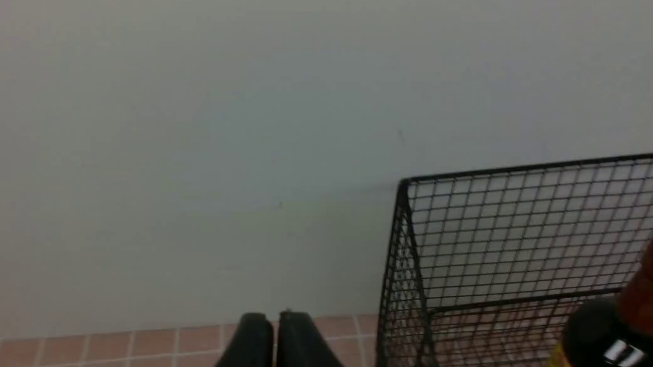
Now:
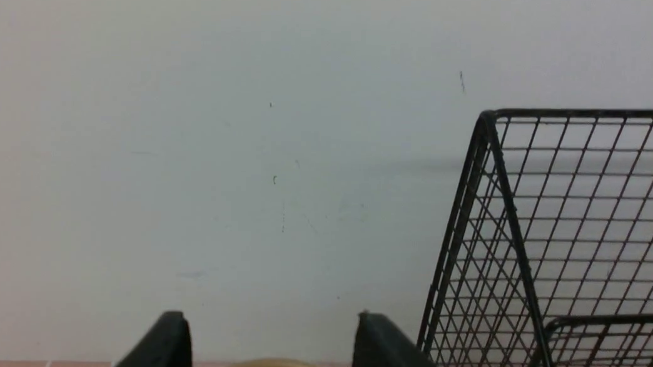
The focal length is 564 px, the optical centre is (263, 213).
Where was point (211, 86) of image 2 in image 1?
[246, 150]
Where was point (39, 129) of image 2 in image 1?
[134, 187]
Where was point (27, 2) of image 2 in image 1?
[123, 116]
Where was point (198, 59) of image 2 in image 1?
[236, 136]
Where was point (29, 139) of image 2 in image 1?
[128, 193]
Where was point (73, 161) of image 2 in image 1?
[157, 203]
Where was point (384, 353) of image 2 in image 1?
on the gripper
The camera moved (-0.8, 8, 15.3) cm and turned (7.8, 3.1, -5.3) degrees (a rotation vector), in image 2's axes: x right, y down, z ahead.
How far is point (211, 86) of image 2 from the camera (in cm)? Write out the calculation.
Same point in image 1: (246, 150)
Lens distortion: small
With the camera's turn undone = (246, 150) rotated by (-7.8, -3.1, 5.3) degrees = (218, 224)
Shift in y = 224 - 86 = 138 px
Pixels from centre = 224 - 213 = 11 px
Depth = (focal length · move down - pixels from centre · move ahead) / shift = (564 · 8 - 11 · 15.3) / 138 = (4512 - 168.3) / 138 = 4343.7 / 138 = 31.5 cm
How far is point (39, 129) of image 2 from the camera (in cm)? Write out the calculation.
Same point in image 1: (134, 187)
Lens distortion: small
With the camera's turn undone = (134, 187) rotated by (-7.8, -3.1, 5.3) degrees = (101, 251)
Shift in y = 251 - 129 = 122 px
Pixels from centre = 251 - 213 = 38 px
Depth = (focal length · move down - pixels from centre · move ahead) / shift = (564 · 8 - 38 · 15.3) / 122 = (4512 - 581.4) / 122 = 3930.6 / 122 = 32.2 cm
